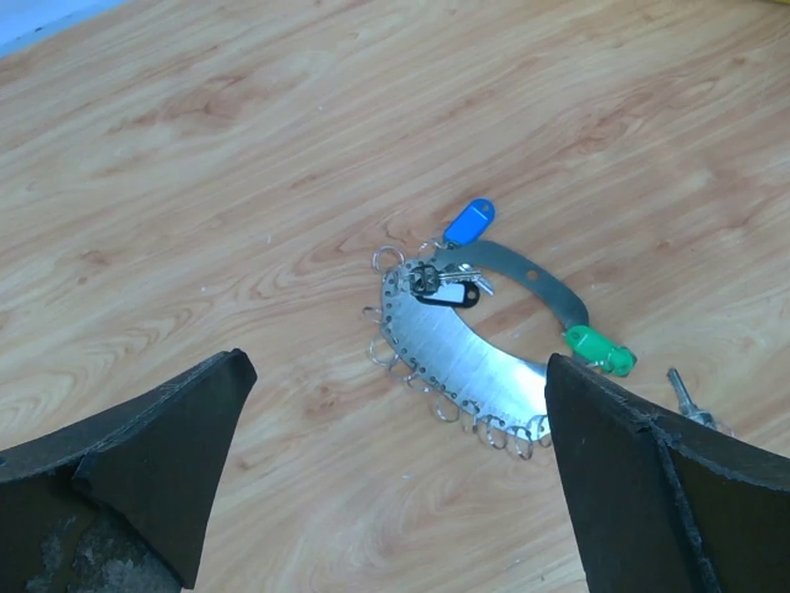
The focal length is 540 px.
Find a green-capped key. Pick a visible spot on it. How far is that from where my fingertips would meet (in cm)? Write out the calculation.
Where the fingertips would meet: at (390, 364), depth: about 14.9 cm
Green-capped key: at (606, 355), depth: about 36.6 cm
Ahead = object depth - fingertip depth = 36.6 - 14.9 = 21.7 cm
Right of the fingertips: about 14.6 cm
Down from the fingertips: about 1.9 cm
Straight-line distance = sqrt(ahead^2 + right^2 + down^2) = sqrt(21.7^2 + 14.6^2 + 1.9^2) = 26.2 cm
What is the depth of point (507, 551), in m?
0.352
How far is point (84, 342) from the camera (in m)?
0.414
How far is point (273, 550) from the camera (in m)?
0.363
